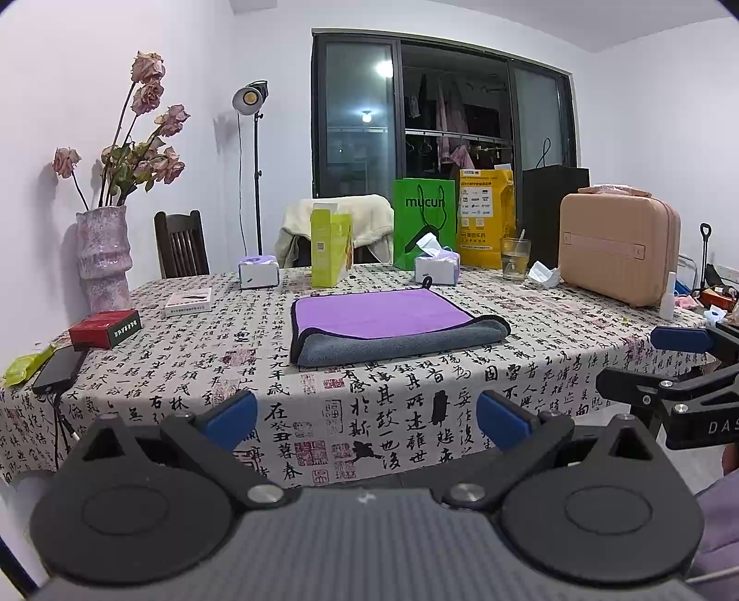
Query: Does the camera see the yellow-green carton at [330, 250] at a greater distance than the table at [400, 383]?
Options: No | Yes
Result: Yes
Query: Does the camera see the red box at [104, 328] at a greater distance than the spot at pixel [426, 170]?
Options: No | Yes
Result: No
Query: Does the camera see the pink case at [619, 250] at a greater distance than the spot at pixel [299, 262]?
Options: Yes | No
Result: No
